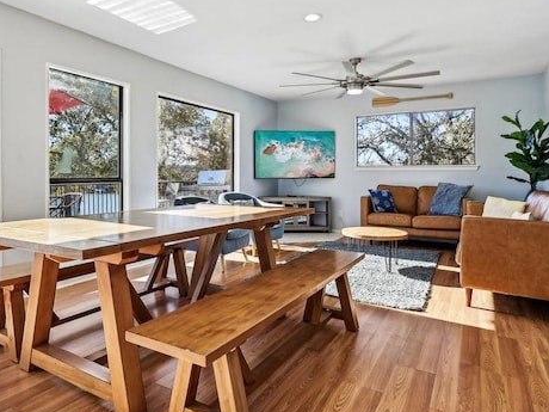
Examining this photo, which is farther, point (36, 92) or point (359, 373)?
point (36, 92)

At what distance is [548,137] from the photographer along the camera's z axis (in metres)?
4.84

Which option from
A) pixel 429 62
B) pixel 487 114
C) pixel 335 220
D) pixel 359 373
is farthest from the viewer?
pixel 335 220

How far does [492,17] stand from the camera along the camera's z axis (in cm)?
348

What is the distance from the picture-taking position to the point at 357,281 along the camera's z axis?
3843mm

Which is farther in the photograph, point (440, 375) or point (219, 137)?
point (219, 137)

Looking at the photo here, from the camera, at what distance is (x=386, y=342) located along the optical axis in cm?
255

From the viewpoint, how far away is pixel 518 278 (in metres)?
2.98

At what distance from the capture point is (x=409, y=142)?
650 cm

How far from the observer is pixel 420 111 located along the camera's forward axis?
20.9 ft

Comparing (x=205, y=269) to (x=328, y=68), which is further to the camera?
(x=328, y=68)

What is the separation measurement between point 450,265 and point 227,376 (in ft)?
12.6

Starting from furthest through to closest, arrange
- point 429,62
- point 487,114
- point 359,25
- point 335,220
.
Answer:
point 335,220 > point 487,114 > point 429,62 > point 359,25

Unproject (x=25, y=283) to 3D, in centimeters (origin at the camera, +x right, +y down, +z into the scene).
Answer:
(-144, 44, 216)

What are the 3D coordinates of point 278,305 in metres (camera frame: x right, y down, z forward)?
(0.01, 0.45, 1.81)

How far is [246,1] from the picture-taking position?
301 centimetres

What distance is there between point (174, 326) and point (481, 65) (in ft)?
16.8

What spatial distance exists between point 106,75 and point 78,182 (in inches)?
45.5

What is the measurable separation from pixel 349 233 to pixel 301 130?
122 inches

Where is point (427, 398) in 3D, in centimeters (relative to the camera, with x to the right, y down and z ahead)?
(71, 89, 194)

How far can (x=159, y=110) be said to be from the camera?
467 cm

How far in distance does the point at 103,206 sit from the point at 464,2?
3.91 metres

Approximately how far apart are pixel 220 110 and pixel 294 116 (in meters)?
1.83
